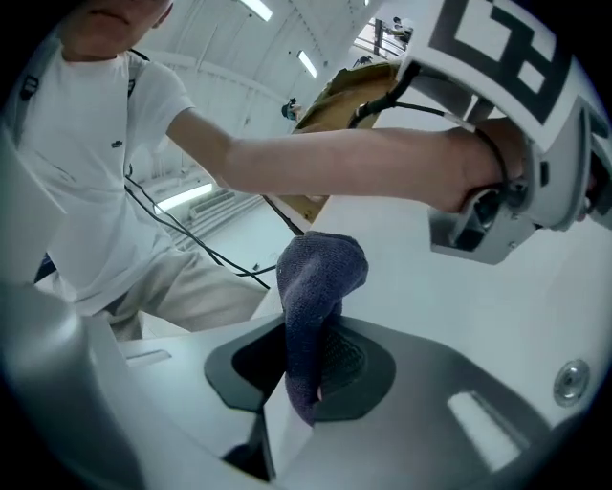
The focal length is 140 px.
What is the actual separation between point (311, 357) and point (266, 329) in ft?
0.12

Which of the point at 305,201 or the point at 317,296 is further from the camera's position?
the point at 305,201

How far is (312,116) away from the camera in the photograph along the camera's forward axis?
0.24 m

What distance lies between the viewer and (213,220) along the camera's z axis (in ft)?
9.93

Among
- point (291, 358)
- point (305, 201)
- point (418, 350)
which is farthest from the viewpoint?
point (305, 201)

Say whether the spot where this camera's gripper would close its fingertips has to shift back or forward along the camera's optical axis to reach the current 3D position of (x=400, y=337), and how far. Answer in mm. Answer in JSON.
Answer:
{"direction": "back", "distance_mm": 48}

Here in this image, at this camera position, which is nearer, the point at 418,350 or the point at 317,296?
the point at 418,350

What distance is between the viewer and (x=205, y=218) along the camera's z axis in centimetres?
294.5

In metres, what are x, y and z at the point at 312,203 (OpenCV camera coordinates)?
(0.015, -0.086, 0.311)

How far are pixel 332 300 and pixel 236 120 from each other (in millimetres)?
3481

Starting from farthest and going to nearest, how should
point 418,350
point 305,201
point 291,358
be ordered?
point 305,201 → point 291,358 → point 418,350

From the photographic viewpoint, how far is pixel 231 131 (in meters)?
2.27

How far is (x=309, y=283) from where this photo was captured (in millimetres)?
83

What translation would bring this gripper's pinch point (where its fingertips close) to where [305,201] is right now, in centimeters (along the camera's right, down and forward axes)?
(0.8, -14.5, 20.9)

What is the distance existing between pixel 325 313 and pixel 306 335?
0.060 feet

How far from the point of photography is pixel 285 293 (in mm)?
95

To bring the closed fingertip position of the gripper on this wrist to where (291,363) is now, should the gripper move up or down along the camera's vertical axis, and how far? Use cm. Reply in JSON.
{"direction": "down", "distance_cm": 2.7}

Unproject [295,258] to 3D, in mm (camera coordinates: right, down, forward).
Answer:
(-6, 11, 98)

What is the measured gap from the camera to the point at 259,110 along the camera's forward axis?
246.6 cm

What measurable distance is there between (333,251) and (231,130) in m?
3.44

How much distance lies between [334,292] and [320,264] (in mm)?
18

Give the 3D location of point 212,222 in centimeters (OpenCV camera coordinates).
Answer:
(-213.1, -46.3, 299.4)

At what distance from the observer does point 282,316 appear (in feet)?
0.29

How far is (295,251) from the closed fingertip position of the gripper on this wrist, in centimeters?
4.8

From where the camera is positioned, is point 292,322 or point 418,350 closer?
point 418,350

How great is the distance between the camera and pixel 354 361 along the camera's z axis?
5.8cm
